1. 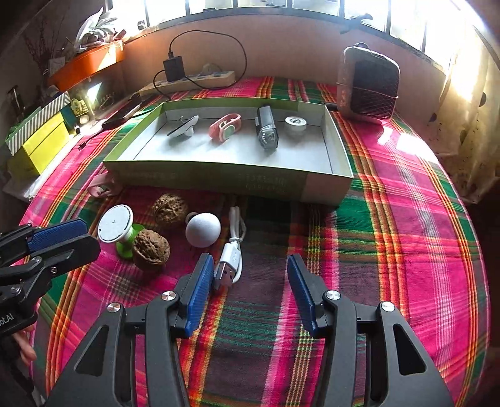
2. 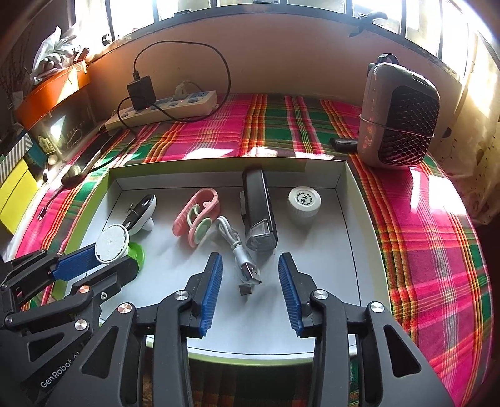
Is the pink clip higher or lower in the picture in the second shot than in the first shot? lower
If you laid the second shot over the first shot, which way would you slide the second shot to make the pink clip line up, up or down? up
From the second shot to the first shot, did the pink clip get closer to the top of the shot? yes
